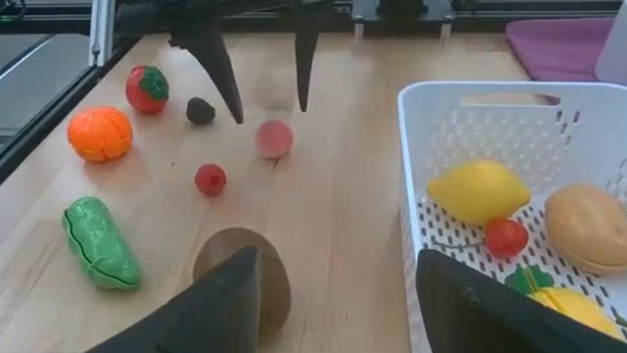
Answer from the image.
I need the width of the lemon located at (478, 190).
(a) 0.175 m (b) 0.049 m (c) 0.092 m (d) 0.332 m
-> b
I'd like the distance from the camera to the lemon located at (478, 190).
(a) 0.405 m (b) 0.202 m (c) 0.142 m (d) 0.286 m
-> d
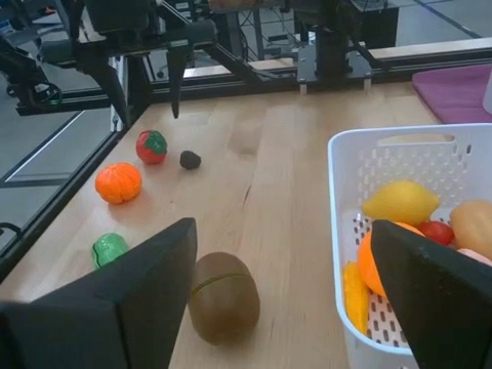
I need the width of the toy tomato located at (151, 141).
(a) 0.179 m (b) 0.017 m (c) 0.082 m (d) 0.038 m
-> d
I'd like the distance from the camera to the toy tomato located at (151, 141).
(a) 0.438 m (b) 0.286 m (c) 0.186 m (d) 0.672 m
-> a
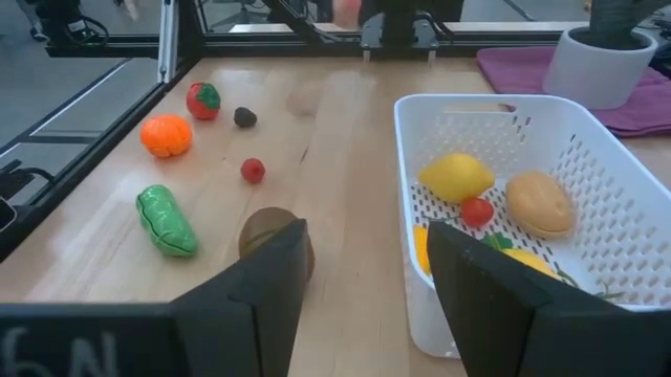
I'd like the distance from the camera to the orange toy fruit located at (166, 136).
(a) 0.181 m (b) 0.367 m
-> b
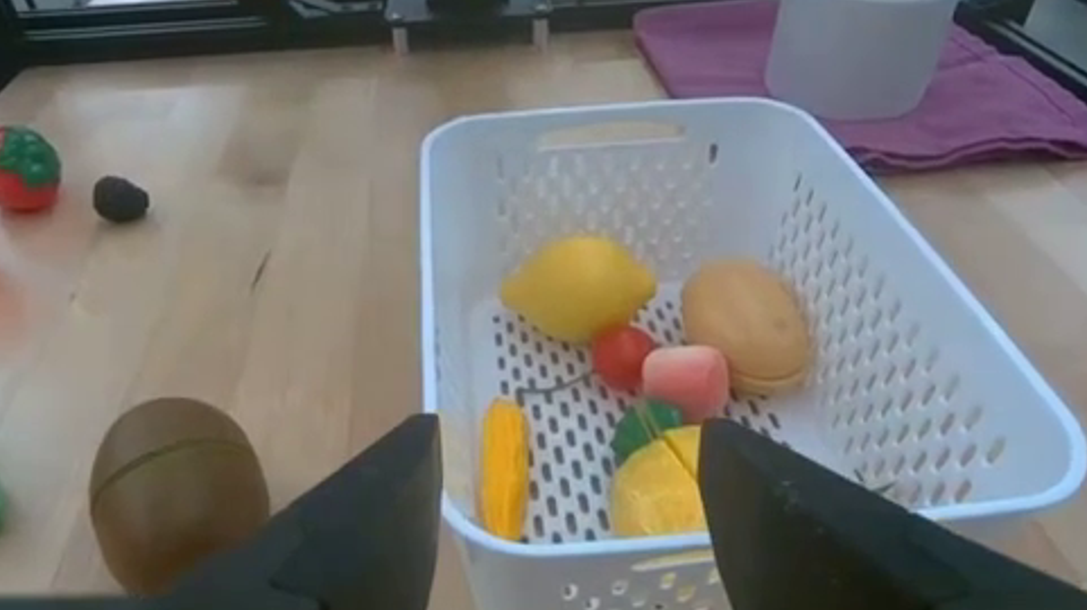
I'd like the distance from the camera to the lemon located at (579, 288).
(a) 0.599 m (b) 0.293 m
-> b
